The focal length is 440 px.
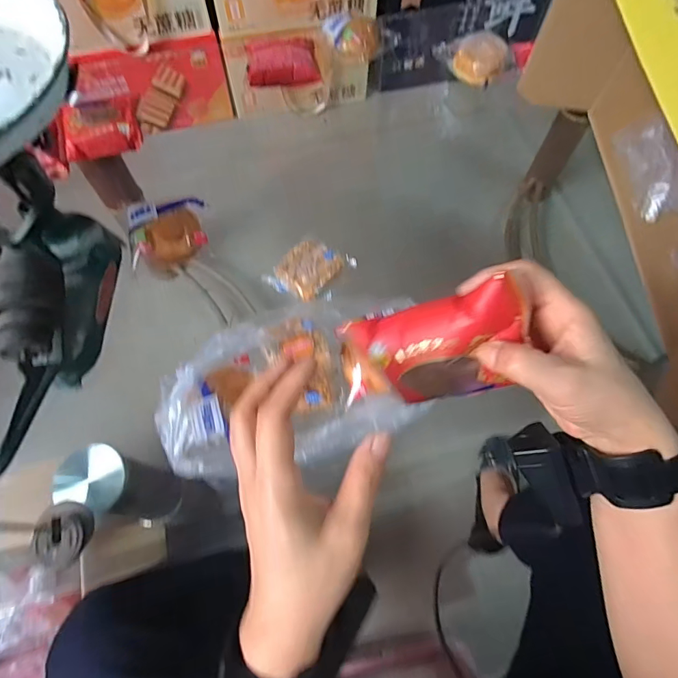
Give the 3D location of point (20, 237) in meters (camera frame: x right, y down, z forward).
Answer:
(-0.342, -0.109, 0.479)

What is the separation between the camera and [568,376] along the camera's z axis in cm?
24.8

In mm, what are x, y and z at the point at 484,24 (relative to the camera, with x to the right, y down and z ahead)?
(420, -905, 1295)

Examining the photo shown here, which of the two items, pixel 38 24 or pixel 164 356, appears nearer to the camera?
pixel 38 24

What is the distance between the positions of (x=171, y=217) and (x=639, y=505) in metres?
0.556

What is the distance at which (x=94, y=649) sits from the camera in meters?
0.441

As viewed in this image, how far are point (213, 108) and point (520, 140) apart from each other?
2.995 feet

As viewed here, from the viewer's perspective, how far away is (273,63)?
693mm

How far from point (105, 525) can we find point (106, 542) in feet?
0.076

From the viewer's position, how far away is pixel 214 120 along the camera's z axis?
1.331 m

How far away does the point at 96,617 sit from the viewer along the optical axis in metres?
0.456

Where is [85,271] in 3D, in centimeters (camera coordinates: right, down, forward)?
(-30.4, -8.0, 53.4)

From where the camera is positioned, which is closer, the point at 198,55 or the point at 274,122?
the point at 198,55

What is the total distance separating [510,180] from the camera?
1.380 metres

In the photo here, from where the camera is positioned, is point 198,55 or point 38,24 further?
point 198,55

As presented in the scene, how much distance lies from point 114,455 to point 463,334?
1.354 feet

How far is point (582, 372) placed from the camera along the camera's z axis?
0.815ft

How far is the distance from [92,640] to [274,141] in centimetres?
131.8

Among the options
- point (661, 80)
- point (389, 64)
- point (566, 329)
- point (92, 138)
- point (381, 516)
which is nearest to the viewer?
point (566, 329)

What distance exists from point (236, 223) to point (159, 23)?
21.96 inches

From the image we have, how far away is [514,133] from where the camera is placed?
1.325 meters

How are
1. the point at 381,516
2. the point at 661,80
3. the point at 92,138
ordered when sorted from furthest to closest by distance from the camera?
the point at 381,516 → the point at 92,138 → the point at 661,80

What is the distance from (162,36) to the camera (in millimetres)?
1115
